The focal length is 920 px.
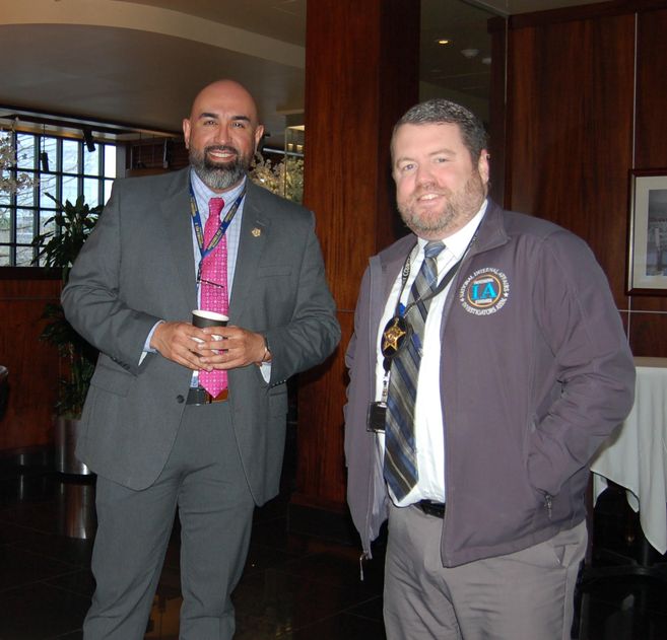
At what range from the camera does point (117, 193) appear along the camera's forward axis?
8.75 feet

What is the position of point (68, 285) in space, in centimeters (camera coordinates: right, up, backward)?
(-77, 10, -266)

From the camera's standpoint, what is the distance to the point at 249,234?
106 inches

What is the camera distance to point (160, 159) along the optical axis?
622 inches

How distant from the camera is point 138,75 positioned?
1043 cm

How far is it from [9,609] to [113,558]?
160 cm

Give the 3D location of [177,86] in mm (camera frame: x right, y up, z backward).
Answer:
(-1886, 2817, -11062)

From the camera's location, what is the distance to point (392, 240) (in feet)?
16.1

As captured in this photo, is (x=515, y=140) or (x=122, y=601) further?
(x=515, y=140)

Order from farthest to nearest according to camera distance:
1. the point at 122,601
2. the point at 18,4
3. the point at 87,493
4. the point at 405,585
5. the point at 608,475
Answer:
the point at 18,4
the point at 87,493
the point at 608,475
the point at 122,601
the point at 405,585

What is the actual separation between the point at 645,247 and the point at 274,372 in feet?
14.5

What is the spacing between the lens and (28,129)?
1467 cm

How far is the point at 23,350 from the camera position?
6.80m

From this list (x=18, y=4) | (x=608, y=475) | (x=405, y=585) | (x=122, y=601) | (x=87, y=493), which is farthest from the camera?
(x=18, y=4)

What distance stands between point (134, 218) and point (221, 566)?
104 cm

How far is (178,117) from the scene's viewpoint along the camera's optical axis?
13508mm

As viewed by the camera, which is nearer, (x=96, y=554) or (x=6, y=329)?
(x=96, y=554)

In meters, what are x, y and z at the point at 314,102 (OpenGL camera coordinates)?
(-0.11, 1.20, -5.05)

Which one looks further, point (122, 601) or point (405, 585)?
point (122, 601)

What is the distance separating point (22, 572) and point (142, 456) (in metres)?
2.25

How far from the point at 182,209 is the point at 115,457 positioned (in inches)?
29.1

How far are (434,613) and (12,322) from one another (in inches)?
212

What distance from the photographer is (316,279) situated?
2818 mm
